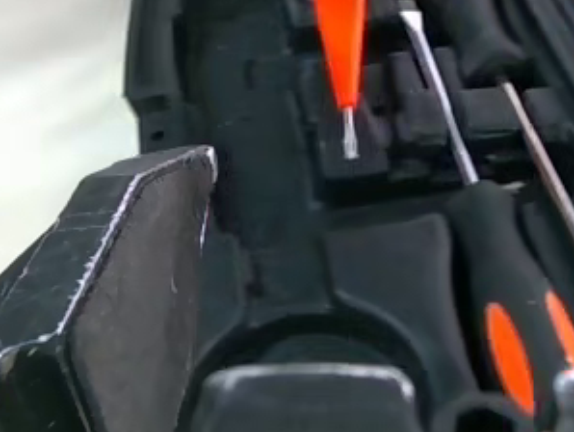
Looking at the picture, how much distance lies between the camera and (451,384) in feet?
0.59

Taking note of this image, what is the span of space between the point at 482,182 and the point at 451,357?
0.06 metres

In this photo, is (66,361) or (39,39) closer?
(66,361)

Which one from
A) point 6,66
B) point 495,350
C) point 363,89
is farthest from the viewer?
point 6,66

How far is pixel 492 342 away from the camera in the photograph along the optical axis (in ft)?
0.61

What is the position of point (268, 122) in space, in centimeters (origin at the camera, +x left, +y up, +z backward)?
(0.6, 3.2, -25.8)

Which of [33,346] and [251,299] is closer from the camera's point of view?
[33,346]

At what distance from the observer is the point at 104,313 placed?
67 millimetres

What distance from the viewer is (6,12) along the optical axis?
0.32m

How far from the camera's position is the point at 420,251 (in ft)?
0.67

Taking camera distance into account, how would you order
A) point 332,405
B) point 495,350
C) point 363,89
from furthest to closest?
point 363,89
point 495,350
point 332,405

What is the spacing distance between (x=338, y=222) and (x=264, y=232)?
0.072 ft

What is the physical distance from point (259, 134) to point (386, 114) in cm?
4.3

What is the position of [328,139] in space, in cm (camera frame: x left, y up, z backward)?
(-1.3, 2.4, -23.4)

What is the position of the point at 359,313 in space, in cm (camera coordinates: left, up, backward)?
(-1.9, -2.5, -19.6)

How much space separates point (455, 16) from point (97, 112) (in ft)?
0.44

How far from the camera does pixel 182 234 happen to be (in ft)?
0.30

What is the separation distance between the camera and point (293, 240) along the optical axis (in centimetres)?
22.3

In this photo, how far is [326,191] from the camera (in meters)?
0.23

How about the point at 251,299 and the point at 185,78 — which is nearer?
the point at 251,299

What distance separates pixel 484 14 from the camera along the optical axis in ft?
0.86

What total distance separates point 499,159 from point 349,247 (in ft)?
0.20
